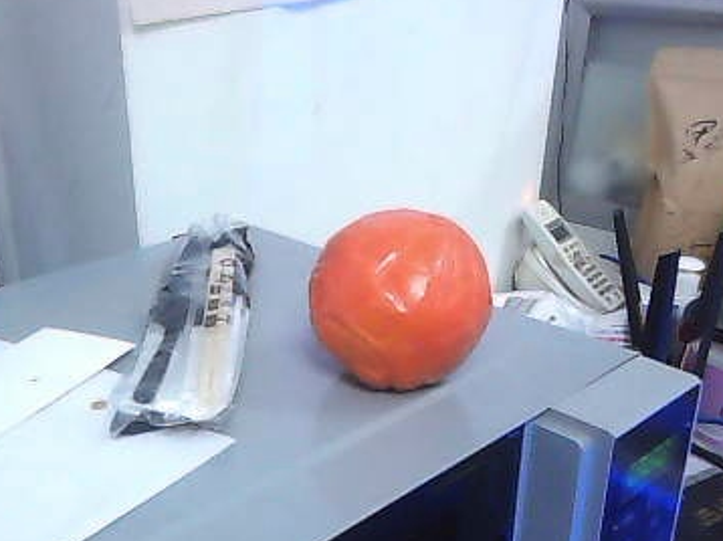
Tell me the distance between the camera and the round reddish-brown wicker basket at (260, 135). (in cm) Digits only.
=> not visible
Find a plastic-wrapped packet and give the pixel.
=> (186, 321)
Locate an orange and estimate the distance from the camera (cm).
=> (402, 297), 35 cm
